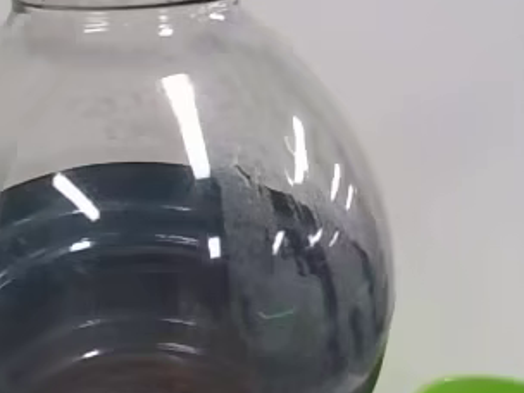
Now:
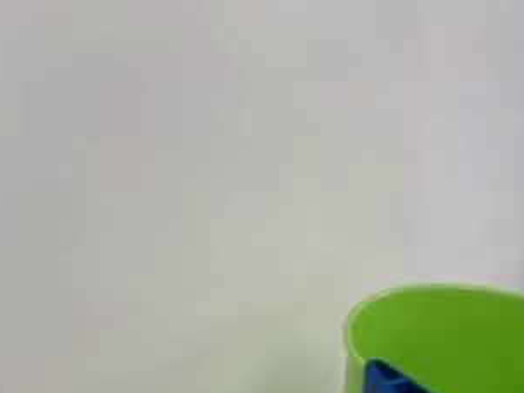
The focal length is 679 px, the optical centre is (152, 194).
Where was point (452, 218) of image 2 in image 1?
[521, 320]
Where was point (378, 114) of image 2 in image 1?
[452, 221]
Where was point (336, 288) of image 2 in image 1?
[408, 370]
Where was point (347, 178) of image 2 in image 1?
[422, 273]
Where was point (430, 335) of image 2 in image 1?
out of view
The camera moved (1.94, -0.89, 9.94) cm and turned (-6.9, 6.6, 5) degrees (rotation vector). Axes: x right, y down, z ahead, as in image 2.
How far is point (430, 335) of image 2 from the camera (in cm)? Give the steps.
Same point in image 1: out of view, so can't triangulate
Depth by eye ≈ 45.1 cm
